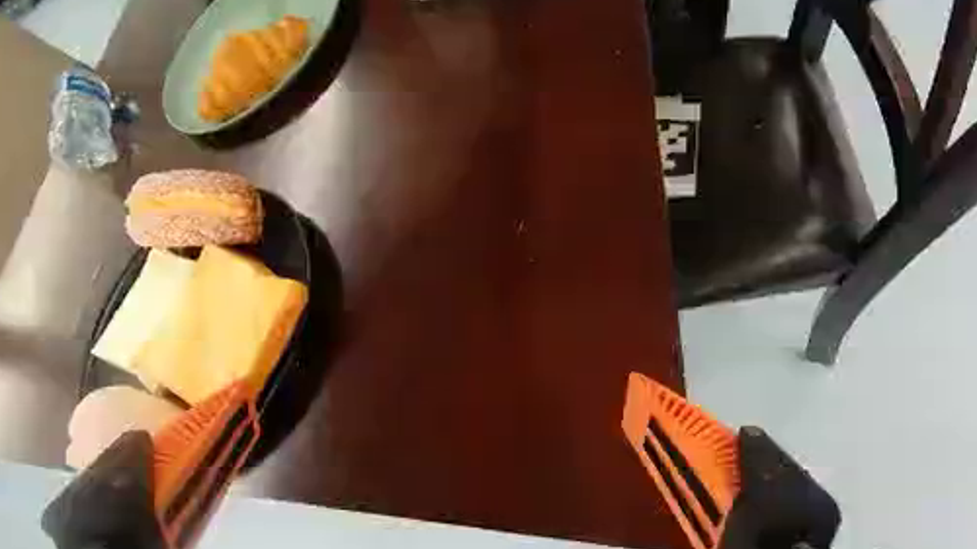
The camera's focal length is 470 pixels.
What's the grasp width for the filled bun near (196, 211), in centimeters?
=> The filled bun near (196, 211): about 6.2 centimeters.
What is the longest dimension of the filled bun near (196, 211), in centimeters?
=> About 11.6 centimeters, I think.
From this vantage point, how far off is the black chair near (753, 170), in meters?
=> It's about 0.546 meters away.
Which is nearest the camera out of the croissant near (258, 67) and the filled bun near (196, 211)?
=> The filled bun.
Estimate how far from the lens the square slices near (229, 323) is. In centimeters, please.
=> About 32.7 centimeters from the camera.
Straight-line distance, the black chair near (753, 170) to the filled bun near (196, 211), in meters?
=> Straight line: 0.593 meters.
